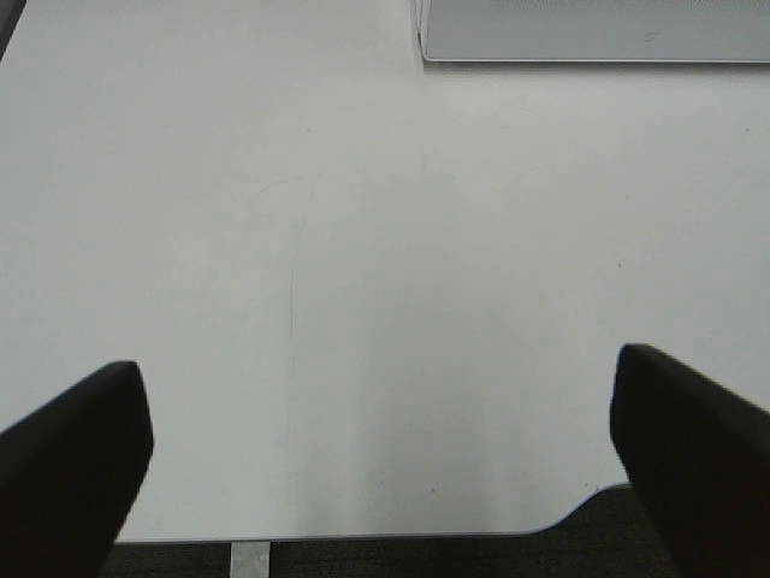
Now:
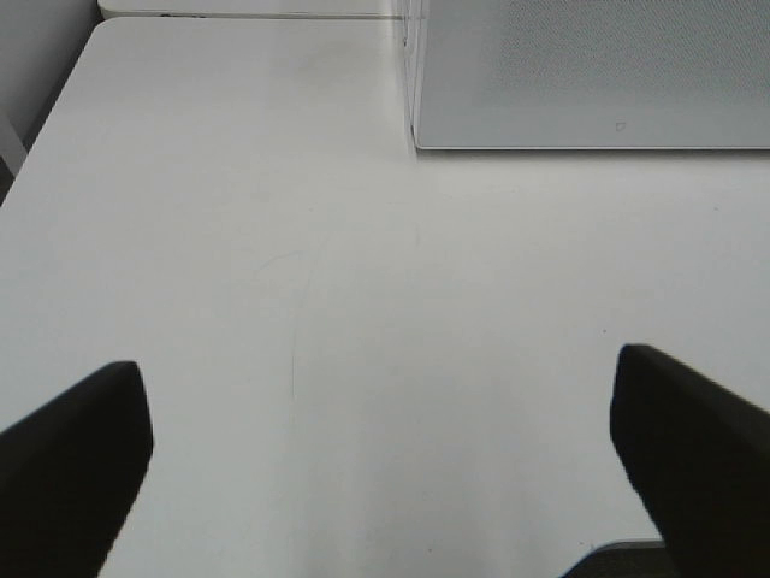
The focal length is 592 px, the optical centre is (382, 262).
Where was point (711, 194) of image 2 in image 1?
[742, 115]
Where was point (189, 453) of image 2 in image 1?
[186, 391]
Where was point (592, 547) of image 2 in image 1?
[597, 488]
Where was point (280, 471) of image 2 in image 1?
[281, 410]
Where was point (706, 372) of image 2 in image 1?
[723, 310]
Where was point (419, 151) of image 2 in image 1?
[426, 63]
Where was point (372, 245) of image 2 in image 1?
[375, 170]
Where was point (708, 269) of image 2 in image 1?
[733, 198]
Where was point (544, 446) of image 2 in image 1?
[551, 386]
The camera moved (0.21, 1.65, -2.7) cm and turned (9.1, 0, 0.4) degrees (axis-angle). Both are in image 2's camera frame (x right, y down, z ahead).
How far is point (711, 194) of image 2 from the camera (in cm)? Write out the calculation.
In image 1: (742, 115)
Lens distortion: small
Corrected for the turn = (742, 115) rotated by (-9.1, 0, -0.4) degrees = (732, 209)
Disparity in x = 732 - 711 = 21 px
Pixels from centre = 732 - 382 = 350 px
Depth = (focal length * move right - pixels from centre * move ahead) / disparity = (592 * 0.21 - 350 * (-2.7)) / 21 = (124.32 - (-945)) / 21 = 1069.32 / 21 = 50.9 cm
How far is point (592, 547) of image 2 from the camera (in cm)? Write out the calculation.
In image 1: (597, 488)
Lens distortion: small
Corrected for the turn = (597, 488) rotated by (-9.1, 0, -0.4) degrees = (616, 602)
Disparity in y = 602 - 547 = 55 px
Pixels from centre = 602 - 262 = 340 px
Depth = (focal length * move down - pixels from centre * move ahead) / disparity = (592 * 1.65 - 340 * (-2.7)) / 55 = (976.8 - (-918)) / 55 = 1894.8 / 55 = 34.5 cm
